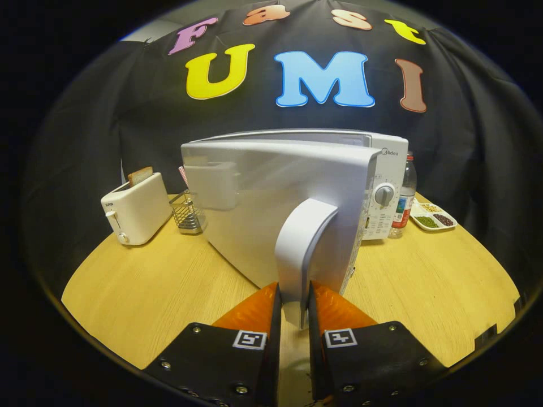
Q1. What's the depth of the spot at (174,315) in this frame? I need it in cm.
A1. About 22.0cm.

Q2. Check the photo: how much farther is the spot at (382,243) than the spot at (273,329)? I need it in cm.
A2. About 26.7cm.

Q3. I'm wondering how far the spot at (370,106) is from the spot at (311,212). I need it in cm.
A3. About 65.4cm.

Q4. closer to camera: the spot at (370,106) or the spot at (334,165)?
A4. The spot at (334,165).

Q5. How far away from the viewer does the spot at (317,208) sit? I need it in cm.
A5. About 10.4cm.

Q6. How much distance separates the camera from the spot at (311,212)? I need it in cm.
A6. About 10.4cm.

